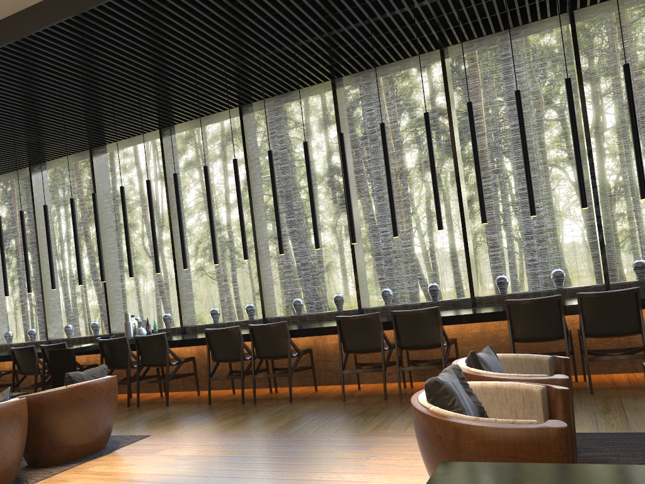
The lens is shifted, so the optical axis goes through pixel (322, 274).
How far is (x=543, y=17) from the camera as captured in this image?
21.3 ft

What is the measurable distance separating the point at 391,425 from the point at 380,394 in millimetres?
1289

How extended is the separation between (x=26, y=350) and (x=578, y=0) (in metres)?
7.90

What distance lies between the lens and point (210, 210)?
23.2 ft

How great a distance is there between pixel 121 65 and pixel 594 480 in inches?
257

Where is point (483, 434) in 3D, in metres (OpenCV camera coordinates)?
(0.55, 0.54, 1.89)

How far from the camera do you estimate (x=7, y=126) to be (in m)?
8.00

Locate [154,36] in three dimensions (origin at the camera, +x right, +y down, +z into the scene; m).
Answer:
(-1.78, -2.51, 5.88)

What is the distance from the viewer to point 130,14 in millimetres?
5427

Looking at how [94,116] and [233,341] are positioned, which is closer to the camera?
[233,341]

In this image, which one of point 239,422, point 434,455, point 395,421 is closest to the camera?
point 434,455

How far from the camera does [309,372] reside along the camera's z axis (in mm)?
6516

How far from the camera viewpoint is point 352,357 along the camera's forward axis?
629 centimetres

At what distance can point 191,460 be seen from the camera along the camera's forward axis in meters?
3.95

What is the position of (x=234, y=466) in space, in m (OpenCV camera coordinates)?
(-0.58, 1.27, 3.69)

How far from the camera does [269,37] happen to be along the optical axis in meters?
6.28

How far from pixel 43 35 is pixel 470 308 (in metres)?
5.31

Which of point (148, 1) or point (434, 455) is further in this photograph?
point (148, 1)

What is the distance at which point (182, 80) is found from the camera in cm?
712

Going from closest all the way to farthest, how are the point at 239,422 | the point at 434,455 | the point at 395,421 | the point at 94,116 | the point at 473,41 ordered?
1. the point at 434,455
2. the point at 395,421
3. the point at 239,422
4. the point at 473,41
5. the point at 94,116

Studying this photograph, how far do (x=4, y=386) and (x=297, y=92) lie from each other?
592cm

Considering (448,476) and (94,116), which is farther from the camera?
(94,116)

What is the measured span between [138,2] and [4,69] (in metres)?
2.07
